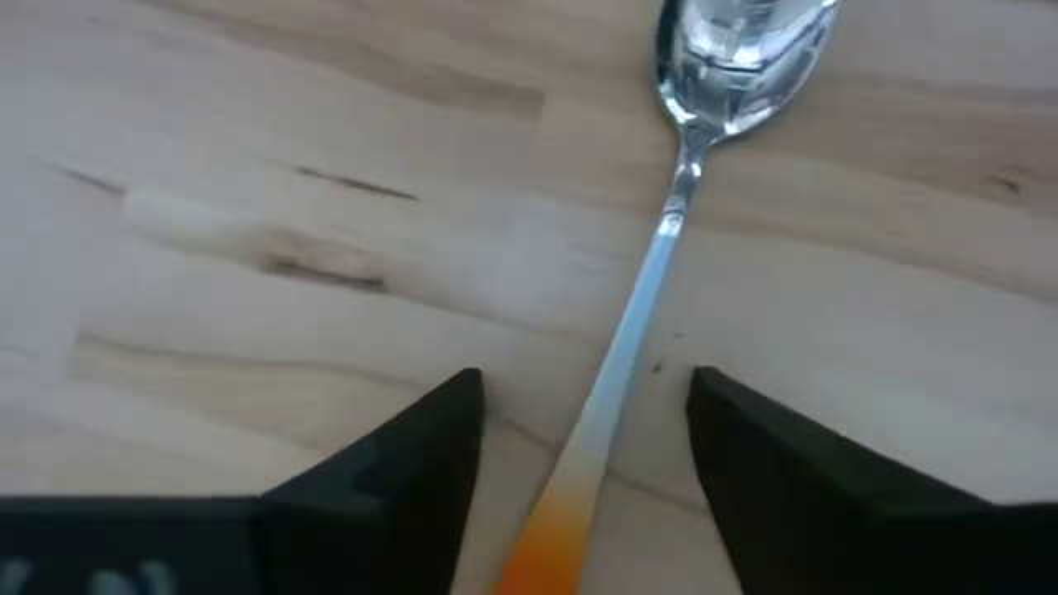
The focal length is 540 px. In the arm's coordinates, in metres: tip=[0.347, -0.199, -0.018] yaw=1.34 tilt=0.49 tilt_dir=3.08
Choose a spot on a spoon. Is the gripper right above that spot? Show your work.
Spoon: at (739, 47)
Where the gripper would land: (588, 393)
Gap right in the picture ≈ 0.028 m
Gap up in the picture ≈ 0.063 m
Picture right, in the arm's axes = (cos(yaw), sin(yaw)) = (cos(1.34), sin(1.34)) = (0.229, 0.973)
Picture up, in the arm's axes = (-sin(yaw), cos(yaw)) = (-0.973, 0.229)
Move = gap right × picture right + gap up × picture up = 0.028 × (0.229, 0.973) + 0.063 × (-0.973, 0.229) = (-0.055, 0.042) m
Target = tip + move = (0.347, -0.199) + (-0.055, 0.042) = (0.292, -0.157) m
Length of the move = √((-0.055)² + 0.042²) = 0.069 m
Lined up (within 0.02 m)? 0.069 ≥ 0.02, so no
